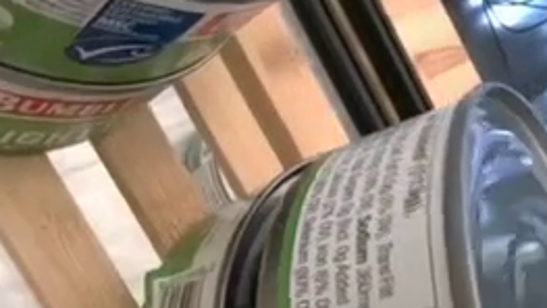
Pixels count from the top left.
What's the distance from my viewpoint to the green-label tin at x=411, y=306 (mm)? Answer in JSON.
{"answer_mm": 80}
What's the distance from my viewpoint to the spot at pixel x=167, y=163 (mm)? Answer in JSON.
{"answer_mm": 149}
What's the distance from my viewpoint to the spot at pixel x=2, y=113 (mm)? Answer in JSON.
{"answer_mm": 111}
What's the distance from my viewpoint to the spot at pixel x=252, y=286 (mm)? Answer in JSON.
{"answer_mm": 105}
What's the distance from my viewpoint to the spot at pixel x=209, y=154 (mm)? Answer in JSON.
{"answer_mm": 160}
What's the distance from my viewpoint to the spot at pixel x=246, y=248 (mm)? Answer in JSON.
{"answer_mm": 111}
